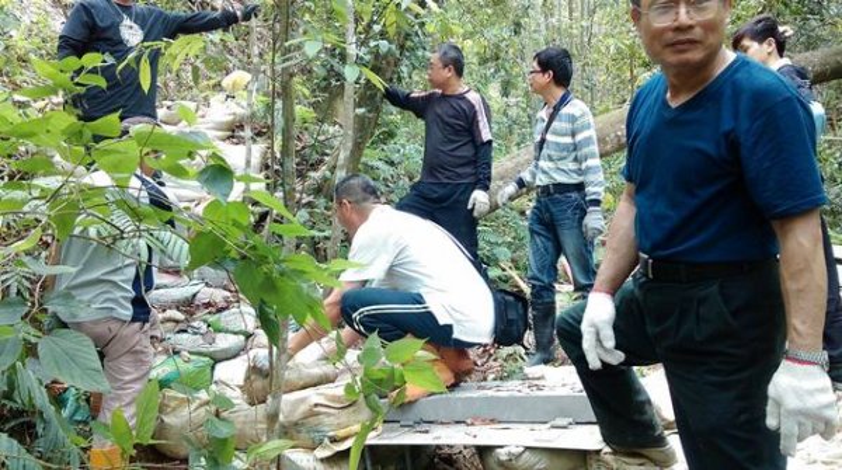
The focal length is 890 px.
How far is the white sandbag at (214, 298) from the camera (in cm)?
577.0
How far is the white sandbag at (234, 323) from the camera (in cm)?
523.0
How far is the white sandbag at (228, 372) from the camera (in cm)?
453.1
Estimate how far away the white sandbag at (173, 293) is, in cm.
566.0
